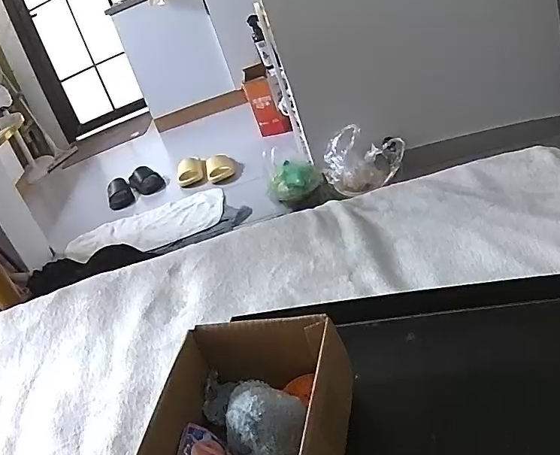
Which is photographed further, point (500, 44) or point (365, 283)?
point (500, 44)

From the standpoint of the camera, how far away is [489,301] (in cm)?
54.7

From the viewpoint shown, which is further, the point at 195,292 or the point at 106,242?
the point at 106,242

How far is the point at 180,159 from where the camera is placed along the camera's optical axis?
7.974 ft

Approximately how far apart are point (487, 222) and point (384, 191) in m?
0.186

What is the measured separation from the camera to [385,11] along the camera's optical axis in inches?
59.20

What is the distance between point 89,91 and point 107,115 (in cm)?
19.3

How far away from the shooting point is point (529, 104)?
1.653 m

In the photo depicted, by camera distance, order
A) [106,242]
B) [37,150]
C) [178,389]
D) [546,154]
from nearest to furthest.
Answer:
[178,389], [546,154], [106,242], [37,150]

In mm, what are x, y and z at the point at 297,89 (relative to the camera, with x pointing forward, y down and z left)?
(1617, -409, -44)

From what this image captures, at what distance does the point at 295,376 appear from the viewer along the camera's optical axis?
1.744ft

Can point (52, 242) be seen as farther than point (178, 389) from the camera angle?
Yes

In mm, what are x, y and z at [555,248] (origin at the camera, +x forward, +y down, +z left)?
(593, 15, -315)

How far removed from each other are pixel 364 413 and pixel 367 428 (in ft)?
0.063

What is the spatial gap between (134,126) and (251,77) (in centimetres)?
113.0

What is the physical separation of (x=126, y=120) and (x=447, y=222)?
113.59 inches

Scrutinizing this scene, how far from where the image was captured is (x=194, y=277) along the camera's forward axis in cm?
80.0

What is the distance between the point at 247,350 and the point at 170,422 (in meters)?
0.107

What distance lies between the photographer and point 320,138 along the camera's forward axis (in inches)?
66.50

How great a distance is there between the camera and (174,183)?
7.311 feet

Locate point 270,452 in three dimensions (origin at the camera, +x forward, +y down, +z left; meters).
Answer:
(0.420, 0.177, 0.009)

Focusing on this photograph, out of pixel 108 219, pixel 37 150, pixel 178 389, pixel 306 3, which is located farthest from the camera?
pixel 37 150

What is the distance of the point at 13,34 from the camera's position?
2910 millimetres
